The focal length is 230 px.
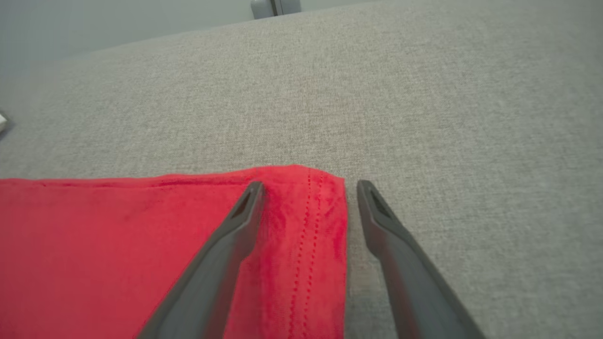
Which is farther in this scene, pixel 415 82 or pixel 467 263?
pixel 415 82

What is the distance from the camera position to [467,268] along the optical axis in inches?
3.58

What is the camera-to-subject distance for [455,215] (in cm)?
10.1

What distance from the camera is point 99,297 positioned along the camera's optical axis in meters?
0.099

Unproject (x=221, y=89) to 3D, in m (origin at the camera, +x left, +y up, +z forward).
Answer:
(0.055, 0.055, 0.159)

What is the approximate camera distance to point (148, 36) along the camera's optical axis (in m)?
0.577

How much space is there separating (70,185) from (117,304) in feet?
0.272

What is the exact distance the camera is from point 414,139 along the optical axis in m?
0.122

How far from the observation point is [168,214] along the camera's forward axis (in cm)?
11.5

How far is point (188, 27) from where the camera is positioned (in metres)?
0.562

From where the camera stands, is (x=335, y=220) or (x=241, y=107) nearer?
(x=335, y=220)

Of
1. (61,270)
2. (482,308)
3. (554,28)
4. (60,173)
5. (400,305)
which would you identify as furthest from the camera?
(554,28)

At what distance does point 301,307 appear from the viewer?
0.085m

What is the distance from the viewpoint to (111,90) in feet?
0.582

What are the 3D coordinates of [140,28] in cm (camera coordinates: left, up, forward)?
(40.6, 35.2, 56.7)

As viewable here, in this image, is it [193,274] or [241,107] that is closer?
[193,274]

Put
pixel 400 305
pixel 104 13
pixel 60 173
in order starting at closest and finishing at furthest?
pixel 400 305, pixel 60 173, pixel 104 13

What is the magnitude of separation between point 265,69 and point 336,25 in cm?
7.4

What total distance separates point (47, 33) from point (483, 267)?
95.7 cm

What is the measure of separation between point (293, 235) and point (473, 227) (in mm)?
77

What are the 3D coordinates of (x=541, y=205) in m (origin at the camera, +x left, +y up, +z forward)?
(-0.106, -0.016, 0.099)

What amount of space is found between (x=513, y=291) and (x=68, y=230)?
20.7cm

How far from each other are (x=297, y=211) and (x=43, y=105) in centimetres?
23.8
